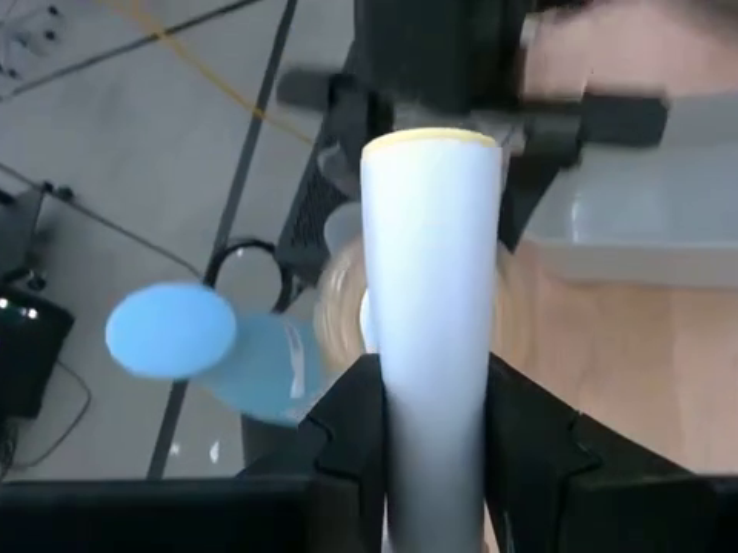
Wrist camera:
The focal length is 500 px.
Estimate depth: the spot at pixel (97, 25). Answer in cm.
Approximately 339.1 cm.
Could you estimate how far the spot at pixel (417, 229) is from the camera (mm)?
Approximately 81 mm.
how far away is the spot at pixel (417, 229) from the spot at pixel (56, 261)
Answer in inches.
Approximately 108.5 in.
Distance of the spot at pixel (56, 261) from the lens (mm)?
Approximately 2388 mm.
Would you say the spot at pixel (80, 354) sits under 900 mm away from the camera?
No.
